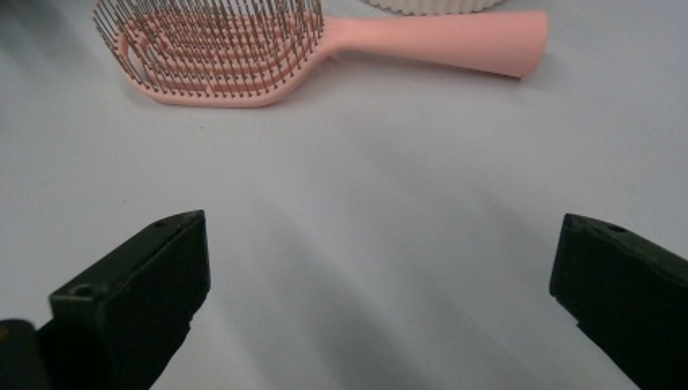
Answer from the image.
- Estimate the distance from the camera to the surface at column 338, row 205. In centimeters, please. Round it. Format: JSON
- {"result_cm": 15}
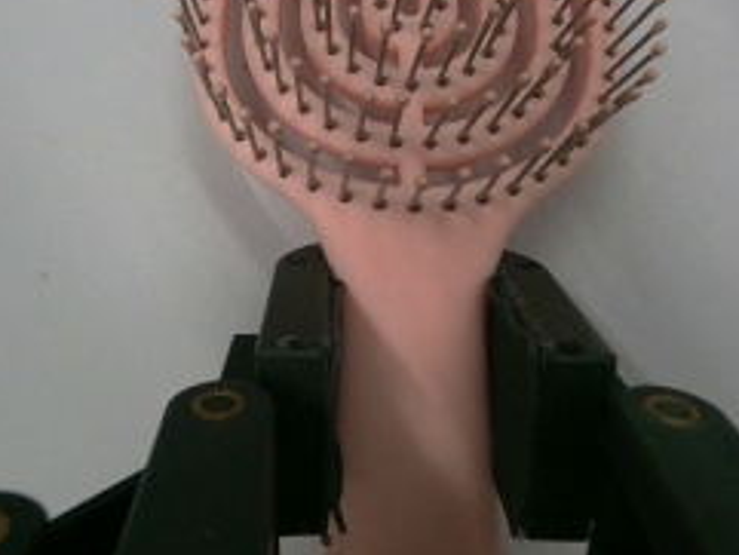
- Estimate the distance from the camera to the surface at column 565, row 366. In centimeters, please. Round it. Format: JSON
- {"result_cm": 7}
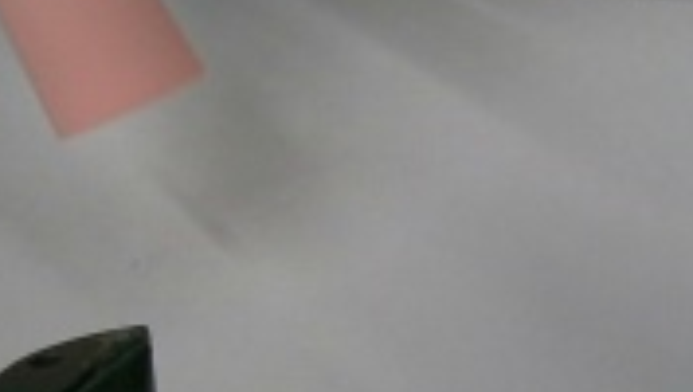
- Estimate the distance from the camera to the surface at column 550, row 80. In centimeters, please. Round it. Format: JSON
- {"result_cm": 20}
